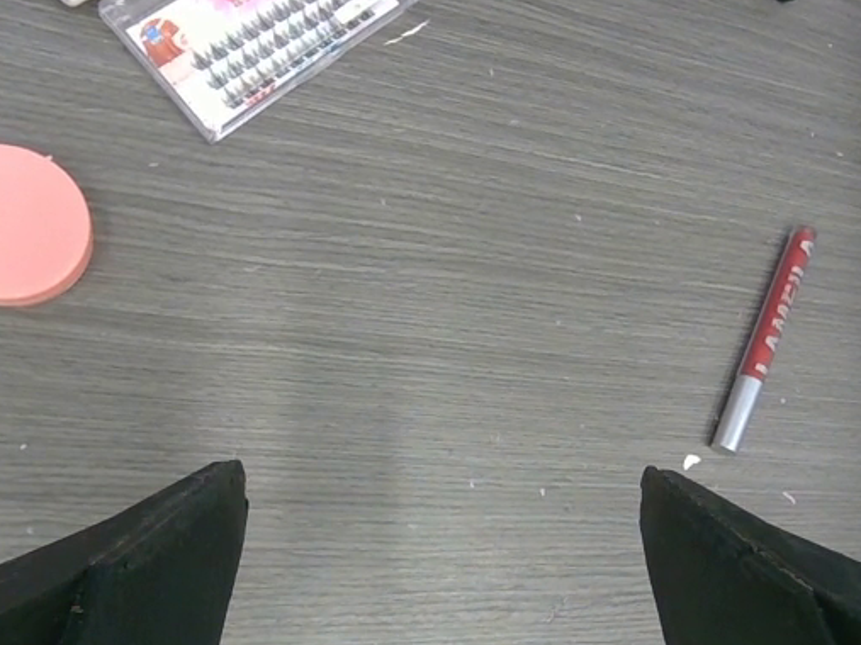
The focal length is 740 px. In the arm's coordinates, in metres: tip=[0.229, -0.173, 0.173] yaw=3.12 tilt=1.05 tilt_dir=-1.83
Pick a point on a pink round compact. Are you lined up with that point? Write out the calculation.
Pink round compact: pixel (0, 223)
Spot straight below the gripper: (298, 488)
Gap right in the picture ≈ -0.108 m
Gap up in the picture ≈ 0.091 m
Picture right, in the arm's axes = (cos(yaw), sin(yaw)) = (cos(3.12), sin(3.12)) = (-1.000, 0.022)
Picture up, in the arm's axes = (-sin(yaw), cos(yaw)) = (-0.022, -1.000)
Move = gap right × picture right + gap up × picture up = -0.108 × (-1.000, 0.022) + 0.091 × (-0.022, -1.000) = (0.106, -0.093) m
Target = tip + move = (0.229, -0.173) + (0.106, -0.093) = (0.335, -0.266) m
Length of the move = √(0.106² + (-0.093)²) = 0.141 m
Lined up (within 0.02 m)? 0.141 ≥ 0.02, so no
